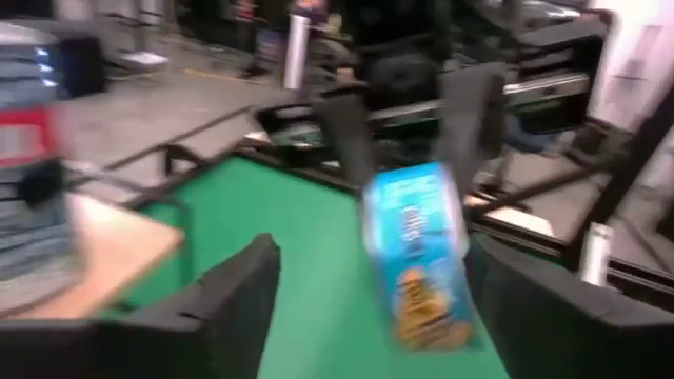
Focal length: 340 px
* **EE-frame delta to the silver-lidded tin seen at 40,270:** 19.6 centimeters to the left / 6.1 centimeters down / 8.3 centimeters forward
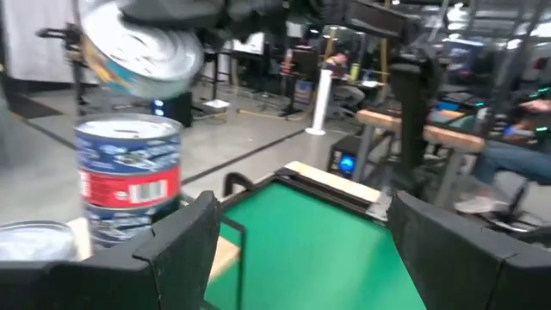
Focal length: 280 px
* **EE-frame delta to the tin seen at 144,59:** 11.5 centimeters to the left / 5.3 centimeters up / 13.2 centimeters forward
